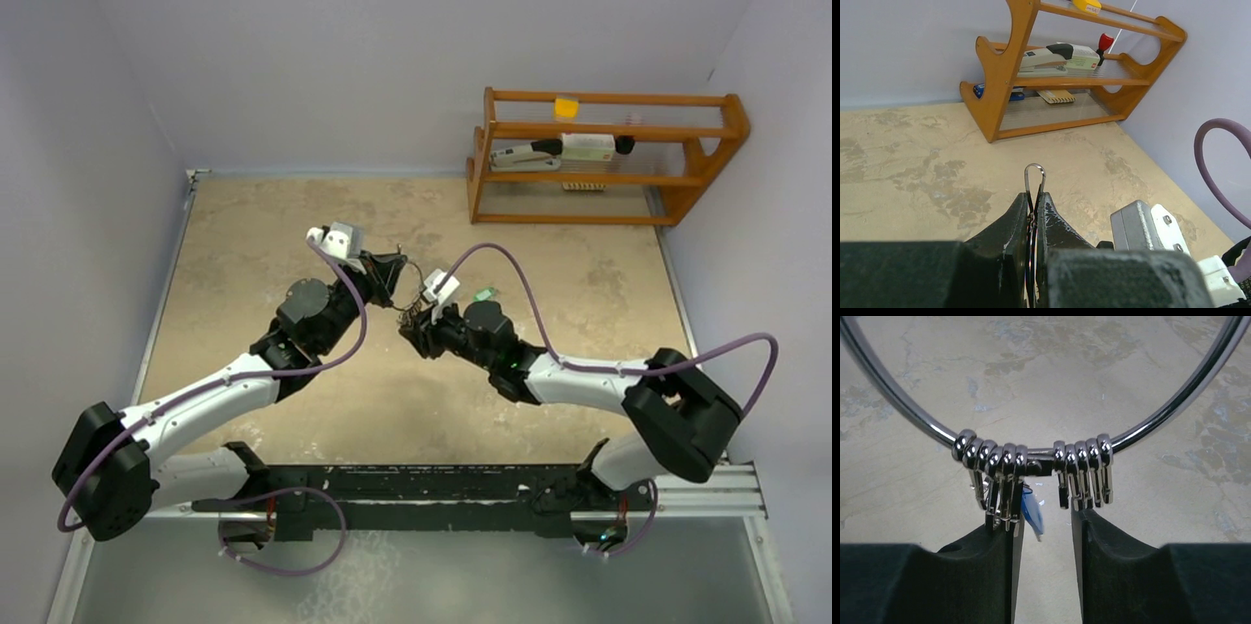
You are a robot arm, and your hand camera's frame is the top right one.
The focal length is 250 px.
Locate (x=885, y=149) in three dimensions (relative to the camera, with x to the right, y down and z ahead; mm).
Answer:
(-297, -13, 449)

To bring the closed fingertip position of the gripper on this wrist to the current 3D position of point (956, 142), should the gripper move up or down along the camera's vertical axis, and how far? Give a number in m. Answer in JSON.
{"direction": "up", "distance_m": 0.054}

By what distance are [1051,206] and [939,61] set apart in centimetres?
54.5

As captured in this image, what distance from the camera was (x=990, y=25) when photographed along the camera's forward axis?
21.61 inches

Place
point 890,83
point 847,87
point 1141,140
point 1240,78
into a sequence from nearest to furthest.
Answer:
point 847,87
point 890,83
point 1240,78
point 1141,140

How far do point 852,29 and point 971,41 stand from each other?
0.699ft

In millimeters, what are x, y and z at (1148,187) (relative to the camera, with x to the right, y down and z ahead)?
(251, 80, 630)

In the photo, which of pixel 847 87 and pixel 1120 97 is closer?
pixel 847 87

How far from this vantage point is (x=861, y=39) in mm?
443

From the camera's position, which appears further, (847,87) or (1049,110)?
(1049,110)

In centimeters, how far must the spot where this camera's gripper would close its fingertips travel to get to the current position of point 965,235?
29.2

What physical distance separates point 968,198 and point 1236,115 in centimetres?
62.9

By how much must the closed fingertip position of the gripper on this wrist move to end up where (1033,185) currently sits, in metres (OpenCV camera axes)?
(-0.024, 0.035, 0.359)

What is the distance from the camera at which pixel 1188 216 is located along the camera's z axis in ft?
2.00

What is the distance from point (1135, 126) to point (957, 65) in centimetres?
55.2

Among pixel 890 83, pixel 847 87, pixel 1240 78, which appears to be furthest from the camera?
pixel 1240 78

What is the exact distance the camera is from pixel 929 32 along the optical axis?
19.49 inches

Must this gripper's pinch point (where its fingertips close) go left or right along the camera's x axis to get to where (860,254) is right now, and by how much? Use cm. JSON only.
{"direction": "left", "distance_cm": 1.7}

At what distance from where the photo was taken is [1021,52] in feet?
1.32

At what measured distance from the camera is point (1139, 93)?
2.508ft

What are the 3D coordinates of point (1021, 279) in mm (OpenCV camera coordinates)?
(-9, 40, 81)

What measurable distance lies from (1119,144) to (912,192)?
53.9cm

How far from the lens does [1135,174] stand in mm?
650

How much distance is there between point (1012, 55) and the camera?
0.41 meters

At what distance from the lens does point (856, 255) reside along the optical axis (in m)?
0.03

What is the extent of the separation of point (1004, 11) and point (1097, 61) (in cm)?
24.9

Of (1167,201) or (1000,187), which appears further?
(1167,201)
